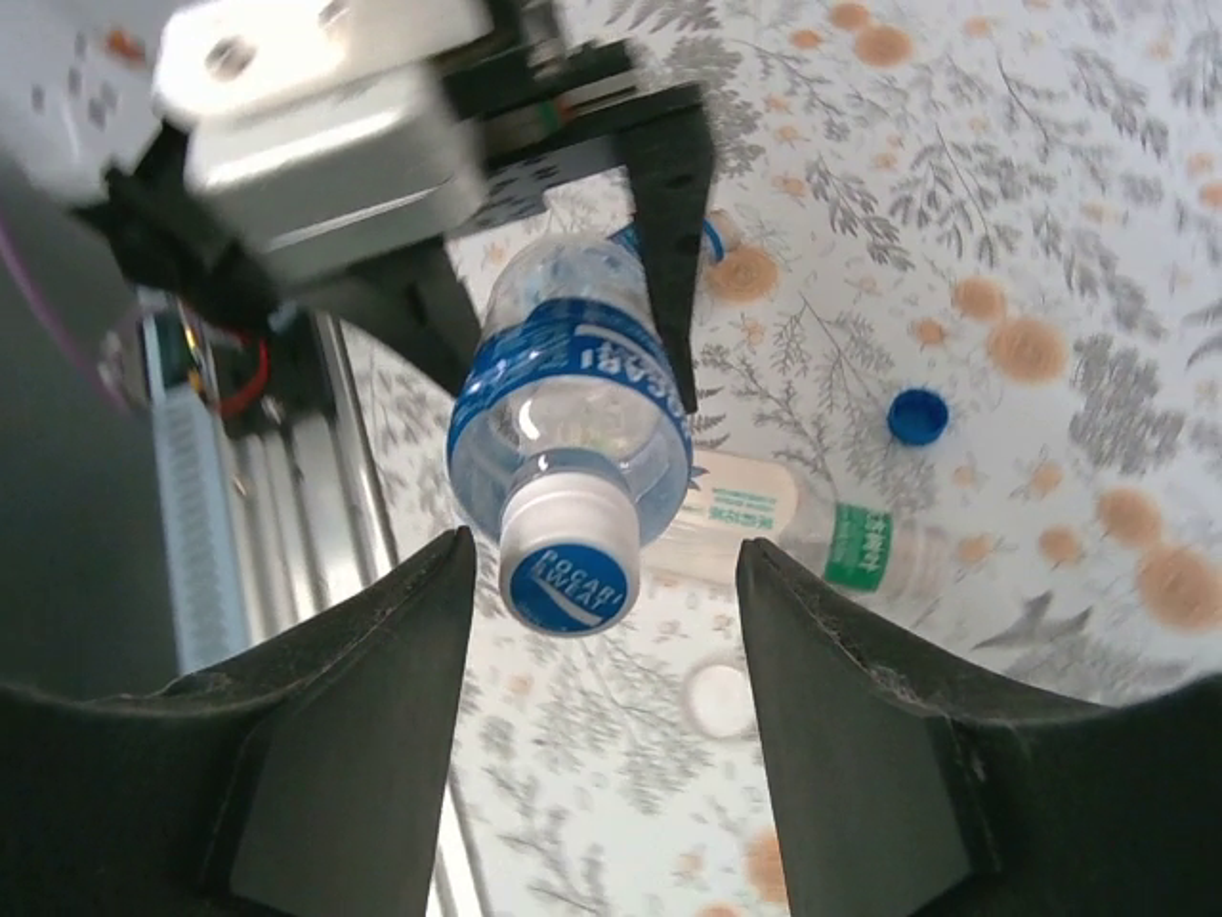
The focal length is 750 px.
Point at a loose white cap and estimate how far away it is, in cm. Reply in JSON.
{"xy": [722, 700], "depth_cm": 37.6}
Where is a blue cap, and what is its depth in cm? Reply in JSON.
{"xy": [919, 415], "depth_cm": 41.6}
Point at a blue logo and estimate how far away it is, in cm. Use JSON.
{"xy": [568, 568], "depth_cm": 15.2}
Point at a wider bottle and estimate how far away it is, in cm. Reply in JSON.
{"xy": [764, 516], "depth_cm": 34.9}
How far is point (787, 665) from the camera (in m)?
0.11
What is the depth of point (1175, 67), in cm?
49.6
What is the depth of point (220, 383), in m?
0.48
